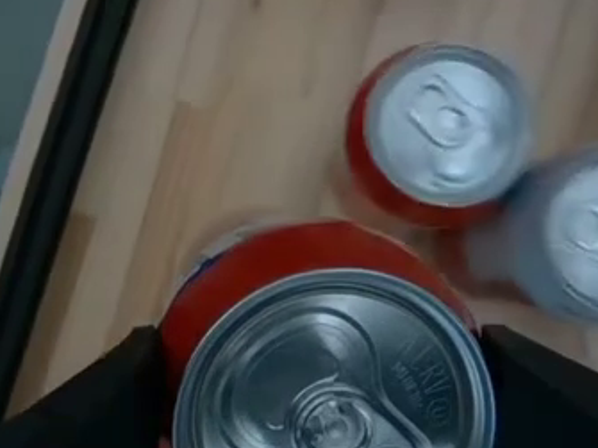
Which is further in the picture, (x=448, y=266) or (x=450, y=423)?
(x=448, y=266)

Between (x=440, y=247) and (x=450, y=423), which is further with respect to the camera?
(x=440, y=247)

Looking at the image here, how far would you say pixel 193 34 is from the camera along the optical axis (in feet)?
1.050

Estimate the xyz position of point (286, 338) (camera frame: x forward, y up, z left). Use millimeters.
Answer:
(92, -18, 2)

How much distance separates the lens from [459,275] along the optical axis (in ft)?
1.020

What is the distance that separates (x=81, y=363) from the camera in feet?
1.017

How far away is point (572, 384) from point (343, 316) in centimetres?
3.3

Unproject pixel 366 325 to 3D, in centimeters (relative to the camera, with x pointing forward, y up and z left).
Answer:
(9.3, -1.6, -1.1)

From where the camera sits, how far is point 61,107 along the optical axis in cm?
29.8

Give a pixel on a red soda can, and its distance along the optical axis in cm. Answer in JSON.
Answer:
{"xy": [332, 404], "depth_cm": 9.3}

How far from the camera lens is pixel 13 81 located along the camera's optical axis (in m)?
1.177

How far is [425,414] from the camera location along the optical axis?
0.094 m

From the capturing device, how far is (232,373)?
9.0 cm

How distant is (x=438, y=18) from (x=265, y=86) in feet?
0.325

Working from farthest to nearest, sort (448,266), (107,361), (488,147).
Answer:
(448,266) → (488,147) → (107,361)

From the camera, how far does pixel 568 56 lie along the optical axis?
322 millimetres

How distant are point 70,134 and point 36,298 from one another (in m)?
0.091

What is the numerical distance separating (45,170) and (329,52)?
0.164 m
